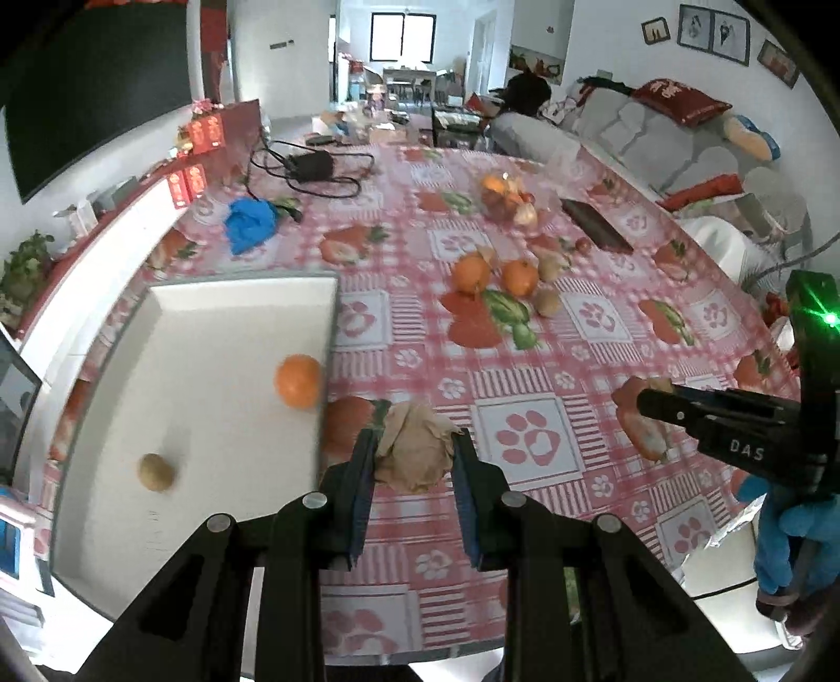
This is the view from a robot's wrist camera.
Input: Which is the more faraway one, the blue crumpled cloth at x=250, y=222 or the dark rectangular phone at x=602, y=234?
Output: dark rectangular phone
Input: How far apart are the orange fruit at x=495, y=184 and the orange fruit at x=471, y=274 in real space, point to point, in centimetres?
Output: 20.6
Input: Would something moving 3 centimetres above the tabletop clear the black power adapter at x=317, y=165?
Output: No
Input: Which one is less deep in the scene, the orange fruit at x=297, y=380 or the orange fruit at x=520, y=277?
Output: orange fruit at x=297, y=380
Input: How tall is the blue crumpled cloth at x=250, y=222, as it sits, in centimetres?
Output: 3.0
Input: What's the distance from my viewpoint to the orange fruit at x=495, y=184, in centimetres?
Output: 38.9
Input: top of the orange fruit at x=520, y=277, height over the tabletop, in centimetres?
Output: 2.9
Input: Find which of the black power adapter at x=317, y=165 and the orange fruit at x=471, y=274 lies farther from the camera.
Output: black power adapter
